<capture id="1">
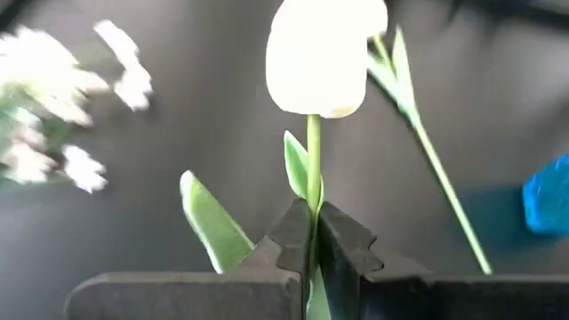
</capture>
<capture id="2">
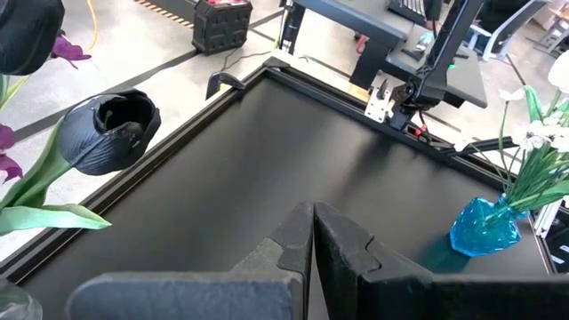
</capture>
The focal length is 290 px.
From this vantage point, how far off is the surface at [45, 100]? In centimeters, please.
158 cm.

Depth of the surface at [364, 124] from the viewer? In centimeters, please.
72 cm.

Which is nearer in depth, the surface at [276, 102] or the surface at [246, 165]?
The surface at [246, 165].

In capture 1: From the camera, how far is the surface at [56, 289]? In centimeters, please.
20 cm.

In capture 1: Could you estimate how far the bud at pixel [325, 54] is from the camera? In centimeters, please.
9 cm.

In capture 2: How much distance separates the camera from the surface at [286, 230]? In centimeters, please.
8 cm.

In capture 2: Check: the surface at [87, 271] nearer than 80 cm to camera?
Yes.

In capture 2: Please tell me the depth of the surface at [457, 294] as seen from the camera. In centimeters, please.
3 cm.

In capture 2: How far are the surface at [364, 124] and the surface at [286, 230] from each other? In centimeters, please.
68 cm.

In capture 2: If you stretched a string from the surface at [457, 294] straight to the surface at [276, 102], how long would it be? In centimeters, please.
67 cm.

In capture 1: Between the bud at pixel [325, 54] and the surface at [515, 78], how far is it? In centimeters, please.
33 cm.

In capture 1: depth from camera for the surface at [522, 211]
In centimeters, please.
26 cm.

